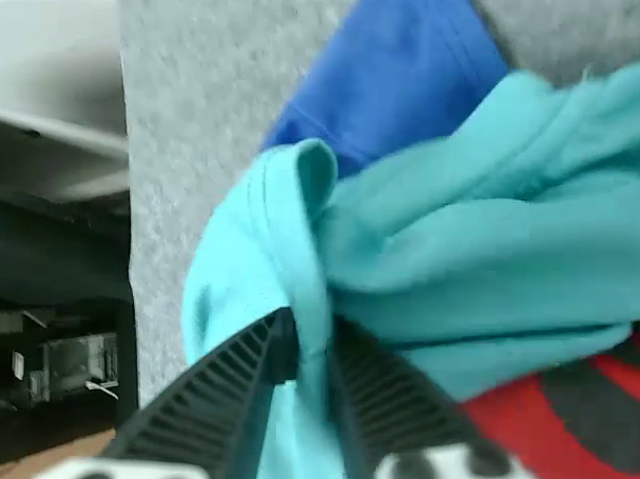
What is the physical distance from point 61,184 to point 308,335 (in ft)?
4.411

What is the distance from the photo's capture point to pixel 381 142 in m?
0.229

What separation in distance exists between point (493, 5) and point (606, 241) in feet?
0.420

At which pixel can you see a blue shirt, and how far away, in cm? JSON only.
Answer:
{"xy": [400, 68], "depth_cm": 22.2}

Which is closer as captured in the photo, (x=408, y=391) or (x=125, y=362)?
(x=408, y=391)

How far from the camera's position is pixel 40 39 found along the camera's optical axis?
59.5 centimetres

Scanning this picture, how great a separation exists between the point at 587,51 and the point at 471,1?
0.055 m

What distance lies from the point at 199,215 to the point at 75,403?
1263mm

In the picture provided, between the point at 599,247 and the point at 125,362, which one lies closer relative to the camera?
the point at 599,247

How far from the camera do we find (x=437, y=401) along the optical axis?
9.3 centimetres

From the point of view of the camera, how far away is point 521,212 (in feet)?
0.409

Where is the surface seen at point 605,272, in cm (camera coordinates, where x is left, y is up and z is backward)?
(-7.6, -0.9, -12.6)

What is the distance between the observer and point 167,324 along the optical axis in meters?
0.328

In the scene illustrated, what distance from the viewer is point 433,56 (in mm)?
212

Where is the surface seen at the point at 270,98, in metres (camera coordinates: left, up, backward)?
(0.029, 0.082, -0.276)

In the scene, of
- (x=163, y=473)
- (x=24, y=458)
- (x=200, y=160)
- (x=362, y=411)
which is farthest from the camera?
(x=24, y=458)

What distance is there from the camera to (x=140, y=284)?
1.132ft

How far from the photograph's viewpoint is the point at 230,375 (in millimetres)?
103
